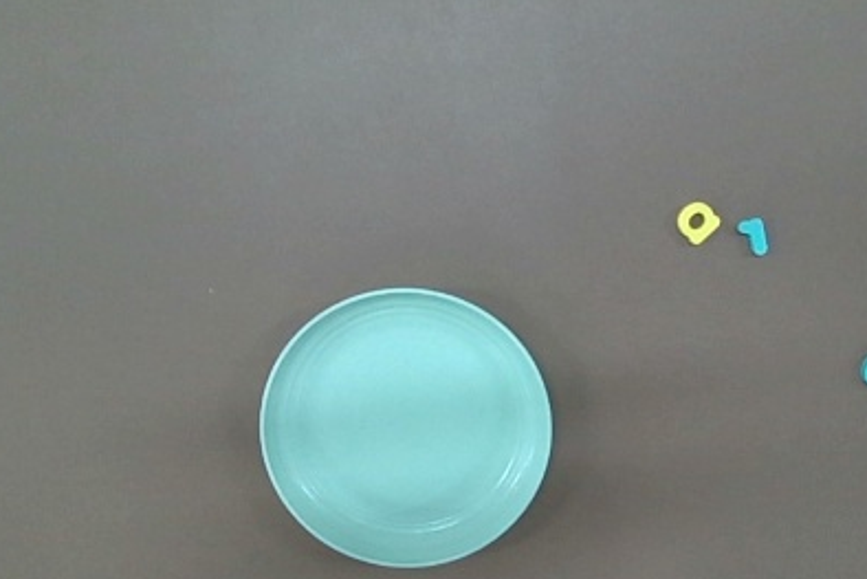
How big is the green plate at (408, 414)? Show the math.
Real span ≈ 19.7 cm
Edges: (260, 428), (551, 428)
Apparent span = 551 - 260 = 291 px
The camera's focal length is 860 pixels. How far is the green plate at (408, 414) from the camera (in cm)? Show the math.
Depth = focal length × real span / apparent span = 860 × 19.7 / 291 = 58.2 cm
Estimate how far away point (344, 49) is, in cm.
55.0
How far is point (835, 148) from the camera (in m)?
0.568
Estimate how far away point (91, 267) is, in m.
0.576
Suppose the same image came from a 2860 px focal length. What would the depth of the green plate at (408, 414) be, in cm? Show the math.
Depth = focal length × real span / apparent span = 2860 × 19.7 / 291 = 193.6 cm
